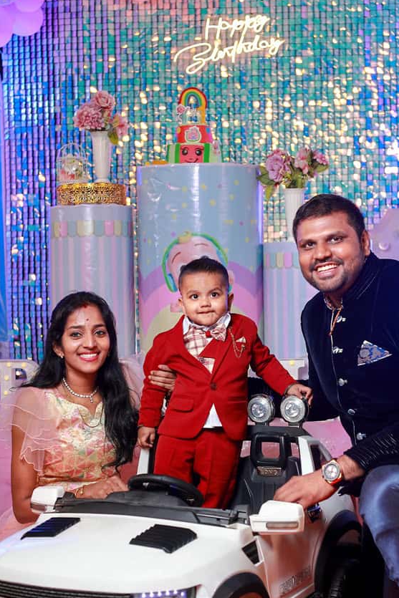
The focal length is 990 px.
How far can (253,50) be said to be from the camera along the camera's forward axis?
885 cm

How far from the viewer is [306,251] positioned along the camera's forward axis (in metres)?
2.96

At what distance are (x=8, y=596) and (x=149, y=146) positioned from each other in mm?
6894

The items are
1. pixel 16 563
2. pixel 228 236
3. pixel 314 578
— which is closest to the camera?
pixel 16 563

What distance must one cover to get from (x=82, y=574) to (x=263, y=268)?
12.3 ft

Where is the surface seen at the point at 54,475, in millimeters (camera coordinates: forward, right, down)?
(3308, -485, 588)

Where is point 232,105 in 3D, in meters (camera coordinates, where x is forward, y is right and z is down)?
(8.85, 0.29, -1.70)

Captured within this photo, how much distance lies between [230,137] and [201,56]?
752 mm

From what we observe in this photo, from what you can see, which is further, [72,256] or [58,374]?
[72,256]

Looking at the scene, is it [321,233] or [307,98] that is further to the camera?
[307,98]

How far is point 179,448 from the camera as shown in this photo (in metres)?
3.37

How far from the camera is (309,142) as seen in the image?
345 inches

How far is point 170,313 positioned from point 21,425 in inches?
93.5

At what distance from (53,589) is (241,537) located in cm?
49

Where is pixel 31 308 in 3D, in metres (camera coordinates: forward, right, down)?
(9.07, -1.52, 0.09)

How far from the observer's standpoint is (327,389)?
3.08 meters

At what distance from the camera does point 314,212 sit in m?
2.96

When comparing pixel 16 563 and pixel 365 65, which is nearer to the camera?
pixel 16 563

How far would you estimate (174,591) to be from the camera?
224cm

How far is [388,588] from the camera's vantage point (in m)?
2.91

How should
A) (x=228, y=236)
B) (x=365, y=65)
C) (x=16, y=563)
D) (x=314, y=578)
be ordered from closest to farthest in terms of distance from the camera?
(x=16, y=563) < (x=314, y=578) < (x=228, y=236) < (x=365, y=65)

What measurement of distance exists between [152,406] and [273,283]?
8.27ft

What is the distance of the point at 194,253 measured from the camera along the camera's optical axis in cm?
553
